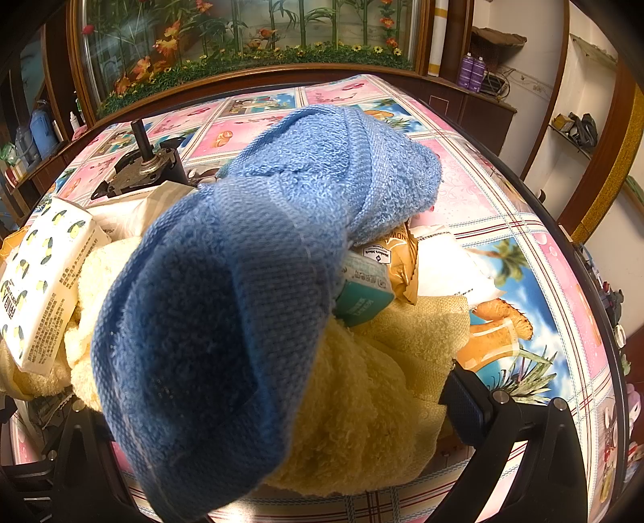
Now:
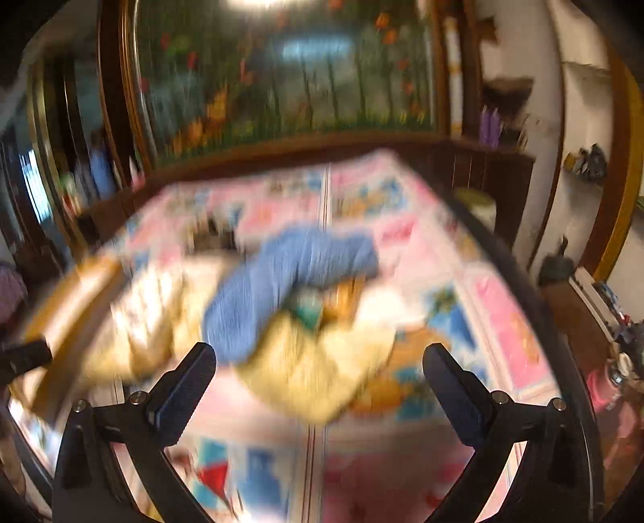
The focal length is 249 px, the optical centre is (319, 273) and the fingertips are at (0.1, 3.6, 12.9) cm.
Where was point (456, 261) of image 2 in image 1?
[507, 206]
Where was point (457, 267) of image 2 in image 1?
[511, 213]
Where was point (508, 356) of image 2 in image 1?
[583, 339]
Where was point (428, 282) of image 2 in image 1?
[484, 231]
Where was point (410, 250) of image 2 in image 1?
[447, 186]
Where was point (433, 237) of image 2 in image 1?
[471, 171]
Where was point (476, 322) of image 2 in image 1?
[551, 292]
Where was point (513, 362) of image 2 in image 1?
[587, 346]
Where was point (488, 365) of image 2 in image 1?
[569, 350]
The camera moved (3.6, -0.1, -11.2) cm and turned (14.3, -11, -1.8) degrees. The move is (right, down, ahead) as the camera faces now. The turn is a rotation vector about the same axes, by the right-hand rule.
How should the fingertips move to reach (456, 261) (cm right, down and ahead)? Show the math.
Match in image 1: (507, 206)
Lens distortion: too large to triangulate
Estimated depth ≈ 24.6 cm
Right of the camera ≈ 15.2 cm
Down from the camera ≈ -1.3 cm
Offset = (right, down, depth) − fingertips = (15.2, -1.3, 24.6) − (0.1, 3.6, 12.9) = (15.1, -4.9, 11.7) cm
If I closed now, would that point be between the fingertips? no
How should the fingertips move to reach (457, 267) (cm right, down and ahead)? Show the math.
Match in image 1: (511, 213)
Lens distortion: too large to triangulate
Estimated depth ≈ 24.0 cm
Right of the camera ≈ 14.9 cm
Down from the camera ≈ -0.6 cm
Offset = (right, down, depth) − fingertips = (14.9, -0.6, 24.0) − (0.1, 3.6, 12.9) = (14.8, -4.2, 11.1) cm
If I closed now, would that point be between the fingertips? no
